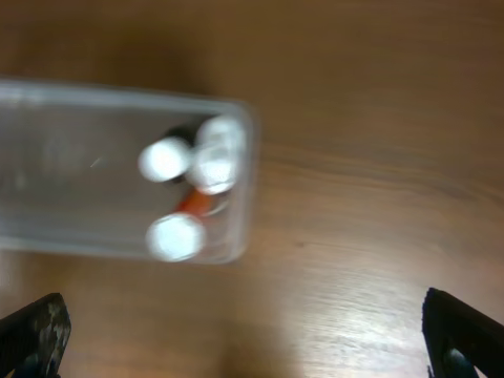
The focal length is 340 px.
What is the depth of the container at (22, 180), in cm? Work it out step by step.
Physical size ≈ 18.8 cm
Edges: (68, 252), (80, 87)
Size in pixels = √((80 - 68)² + (252 - 87)²) = 165 px
Distance from the camera = focal length × physical size / size in pixels = 340 × 18.8 / 165 = 38.7 cm
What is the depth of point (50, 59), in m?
0.358
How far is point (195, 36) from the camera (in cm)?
35.0
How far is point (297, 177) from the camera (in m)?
0.372
